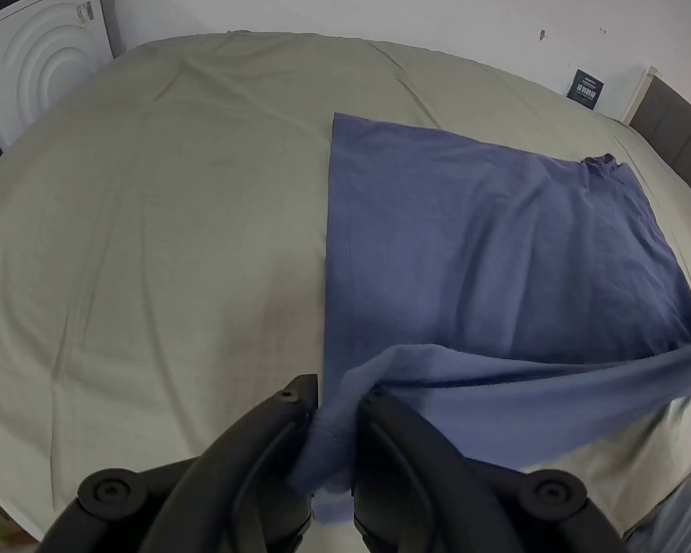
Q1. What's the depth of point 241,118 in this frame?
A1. 32.5 centimeters.

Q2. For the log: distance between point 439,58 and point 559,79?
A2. 62.2 centimeters.

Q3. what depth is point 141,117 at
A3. 31.6 centimeters.

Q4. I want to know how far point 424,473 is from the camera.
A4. 5.6 centimeters.

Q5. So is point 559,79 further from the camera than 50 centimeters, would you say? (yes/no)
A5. Yes.

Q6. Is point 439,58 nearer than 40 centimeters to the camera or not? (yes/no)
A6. No.

